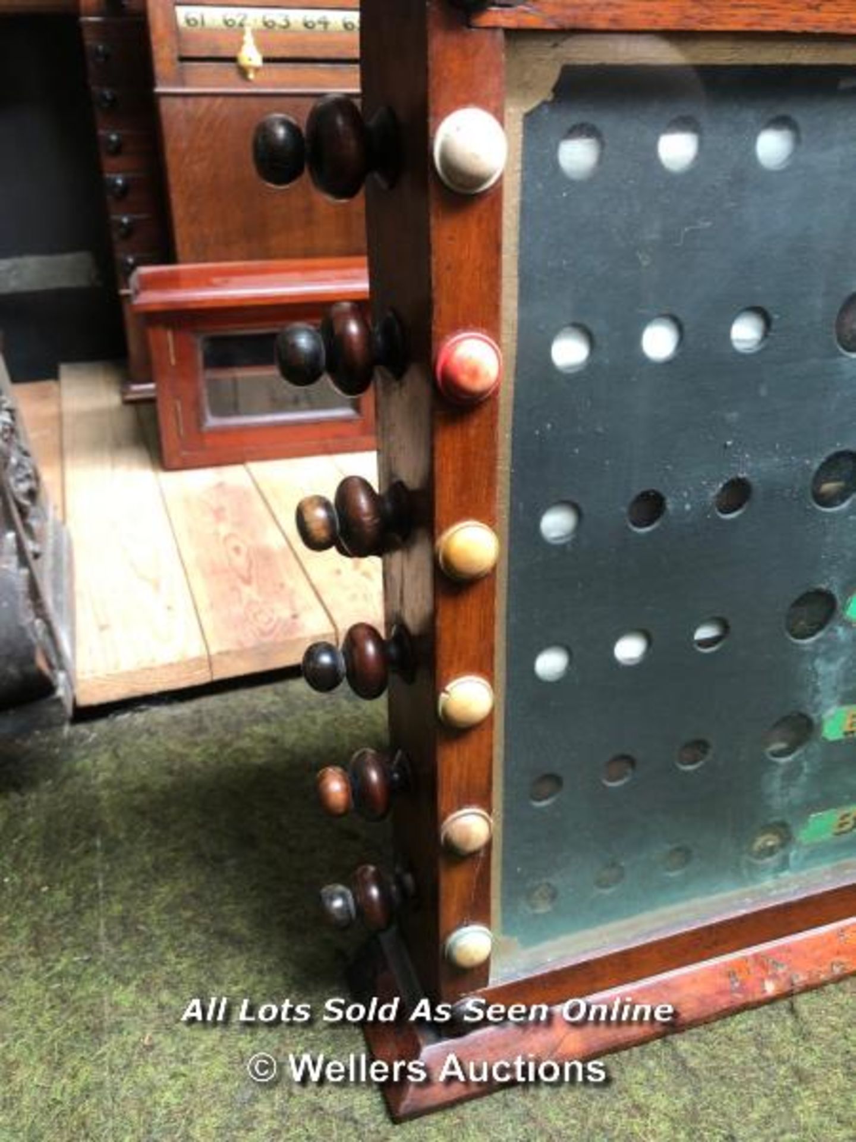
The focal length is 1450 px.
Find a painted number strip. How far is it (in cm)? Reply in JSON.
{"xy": [267, 18], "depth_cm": 206.6}
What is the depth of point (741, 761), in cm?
126.0
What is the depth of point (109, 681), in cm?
159.3
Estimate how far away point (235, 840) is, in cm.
144.5
